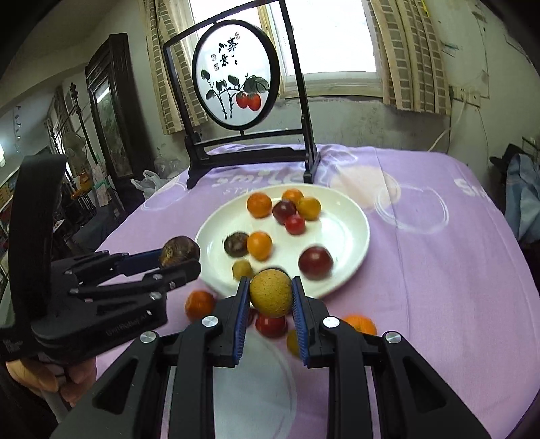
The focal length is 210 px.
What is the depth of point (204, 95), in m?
0.48
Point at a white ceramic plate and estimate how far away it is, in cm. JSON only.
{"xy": [342, 227], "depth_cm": 30.4}
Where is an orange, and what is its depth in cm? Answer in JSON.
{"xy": [259, 242], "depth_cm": 27.5}
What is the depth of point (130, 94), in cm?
103.2
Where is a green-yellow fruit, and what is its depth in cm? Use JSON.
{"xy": [270, 291], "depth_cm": 10.9}
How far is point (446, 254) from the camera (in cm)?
21.6
